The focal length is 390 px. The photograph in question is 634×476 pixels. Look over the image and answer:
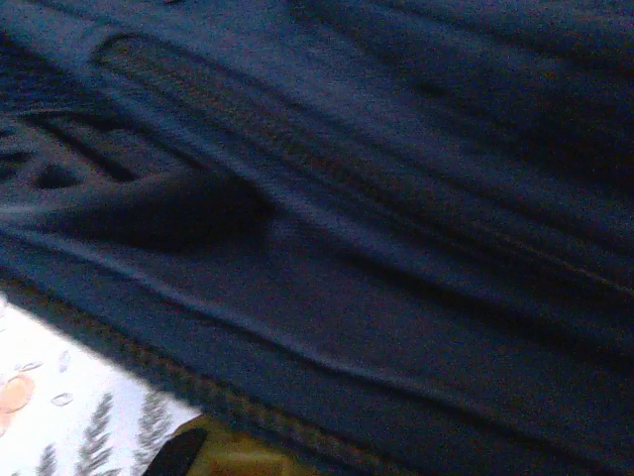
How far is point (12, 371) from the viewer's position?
12.9 cm

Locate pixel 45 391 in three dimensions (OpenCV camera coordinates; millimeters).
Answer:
(-87, 49, 122)

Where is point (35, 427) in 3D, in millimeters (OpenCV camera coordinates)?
(-87, 58, 116)

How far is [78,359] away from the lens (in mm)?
124

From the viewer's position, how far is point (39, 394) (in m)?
0.122

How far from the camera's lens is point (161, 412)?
10.8 centimetres

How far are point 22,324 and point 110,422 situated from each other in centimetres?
5.8

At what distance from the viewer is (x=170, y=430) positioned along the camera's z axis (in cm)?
10.5

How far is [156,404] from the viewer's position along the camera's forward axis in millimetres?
110

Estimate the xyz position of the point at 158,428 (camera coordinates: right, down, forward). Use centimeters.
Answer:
(-4.5, 5.3, 10.6)

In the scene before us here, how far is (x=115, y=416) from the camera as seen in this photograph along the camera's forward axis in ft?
0.366

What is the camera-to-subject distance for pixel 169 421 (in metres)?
0.106

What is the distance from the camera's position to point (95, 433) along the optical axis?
110 mm
